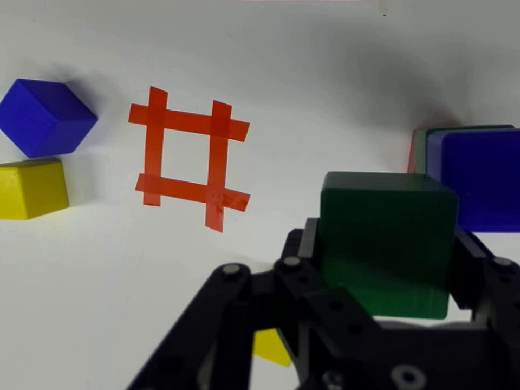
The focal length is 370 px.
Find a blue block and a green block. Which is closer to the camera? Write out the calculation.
Blue block: at (42, 117), depth ≈ 31.9 cm
Green block: at (389, 212), depth ≈ 14.1 cm
Compare the depths: 14.1 < 31.9
Answer: green block
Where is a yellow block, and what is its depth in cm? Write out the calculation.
Position in the image: (23, 193)
Edges: (18, 162), (25, 219)
Apparent span = √((25 - 18)² + (219 - 162)²) = 57 px
True span ≈ 5.3 cm
Distance from the camera = focal length · true span / apparent span = 370 · 5.3 / 57 = 34.4 cm
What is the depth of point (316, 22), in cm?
31.5
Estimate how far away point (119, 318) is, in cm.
40.9
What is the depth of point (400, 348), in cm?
8.1
